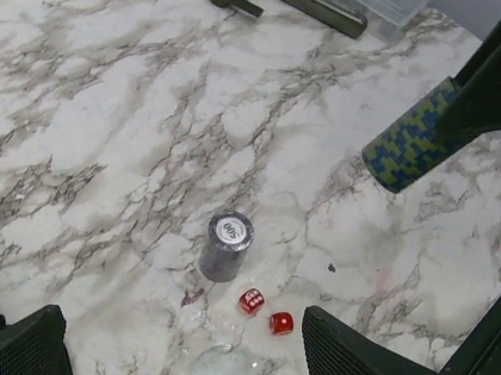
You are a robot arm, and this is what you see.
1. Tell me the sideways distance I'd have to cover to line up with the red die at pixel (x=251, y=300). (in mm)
51 mm to the right
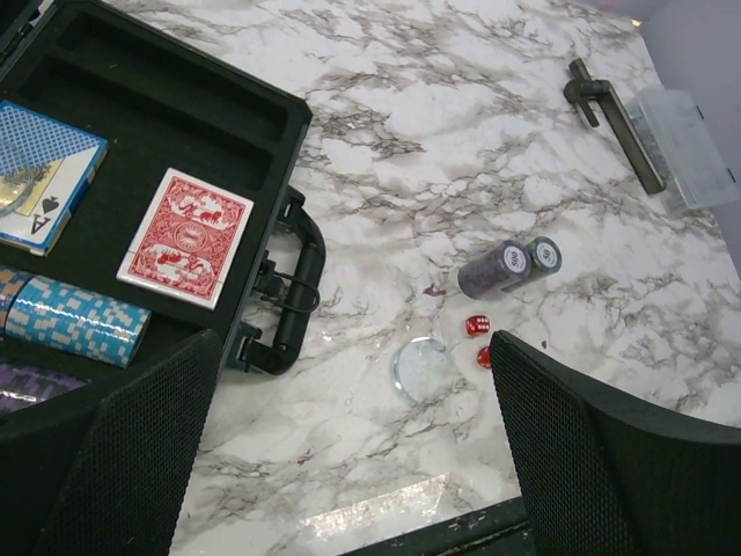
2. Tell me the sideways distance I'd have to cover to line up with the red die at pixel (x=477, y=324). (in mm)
110 mm to the right
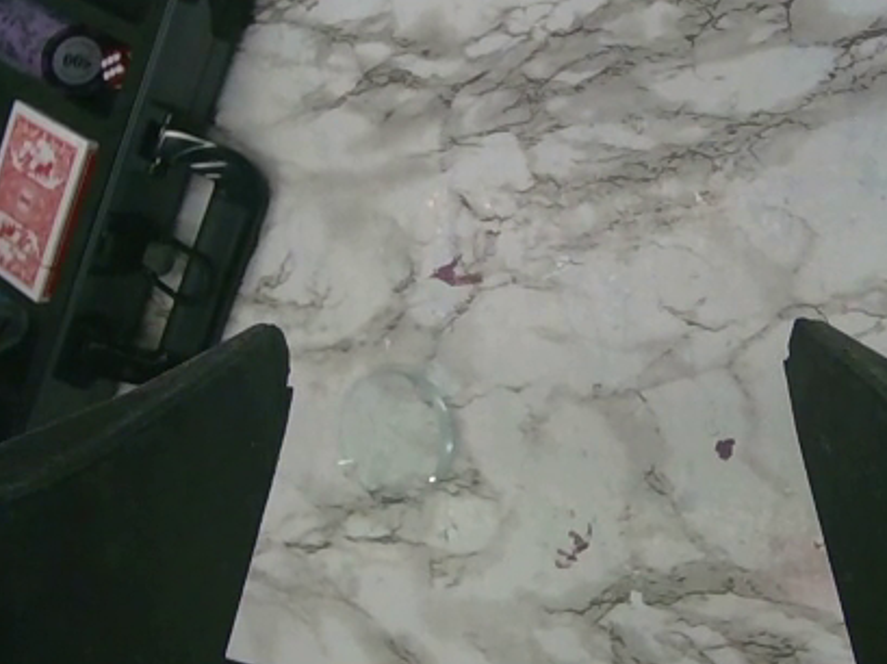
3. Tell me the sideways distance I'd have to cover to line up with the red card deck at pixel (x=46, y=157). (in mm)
268 mm to the left
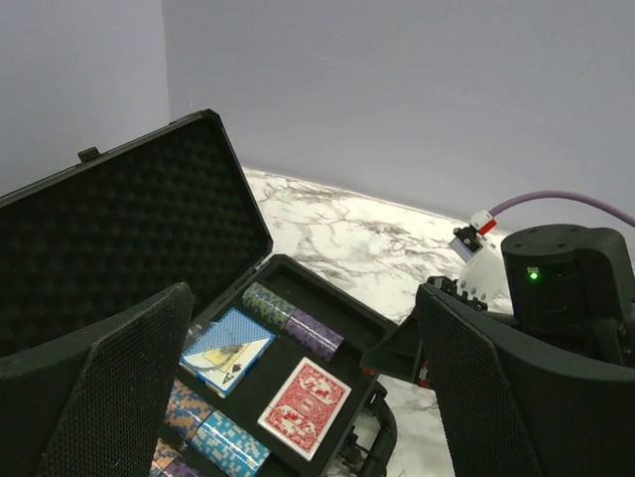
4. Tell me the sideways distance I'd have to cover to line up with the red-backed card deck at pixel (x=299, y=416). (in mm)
16 mm to the left
